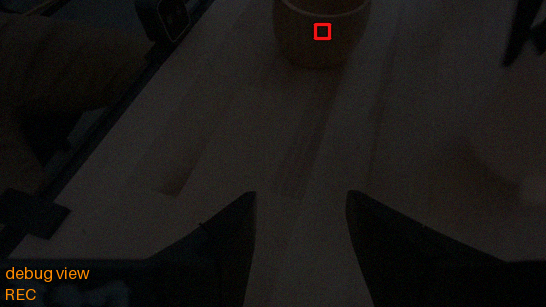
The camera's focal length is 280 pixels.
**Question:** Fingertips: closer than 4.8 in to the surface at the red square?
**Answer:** No

